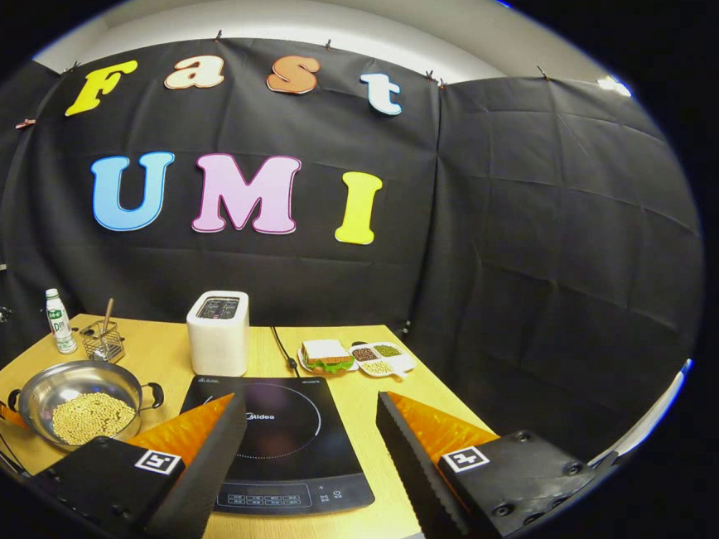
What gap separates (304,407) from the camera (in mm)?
397

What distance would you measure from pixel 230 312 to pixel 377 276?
671mm

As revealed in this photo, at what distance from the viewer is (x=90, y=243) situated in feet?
1.911

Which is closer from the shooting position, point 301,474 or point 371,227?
point 301,474

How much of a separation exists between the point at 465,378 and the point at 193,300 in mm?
1119

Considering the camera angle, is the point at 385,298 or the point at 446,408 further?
the point at 385,298

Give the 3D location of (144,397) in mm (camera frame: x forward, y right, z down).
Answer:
(352, -426, 300)

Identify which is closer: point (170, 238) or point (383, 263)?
point (170, 238)

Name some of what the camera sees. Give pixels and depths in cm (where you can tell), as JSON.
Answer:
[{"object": "pot", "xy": [81, 401]}, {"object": "cooktop", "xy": [283, 439], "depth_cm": 30.5}]

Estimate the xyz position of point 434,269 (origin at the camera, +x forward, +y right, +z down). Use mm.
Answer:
(1136, 329, -2)

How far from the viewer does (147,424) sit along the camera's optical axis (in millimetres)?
282

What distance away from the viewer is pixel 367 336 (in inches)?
33.00

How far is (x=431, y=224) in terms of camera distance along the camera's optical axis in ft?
3.800

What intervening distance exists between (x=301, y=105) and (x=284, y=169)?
1.048 ft

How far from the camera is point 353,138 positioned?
941mm

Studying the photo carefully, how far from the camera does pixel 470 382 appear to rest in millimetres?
938

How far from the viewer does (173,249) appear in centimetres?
75.3

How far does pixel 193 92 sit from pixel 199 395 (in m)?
1.109
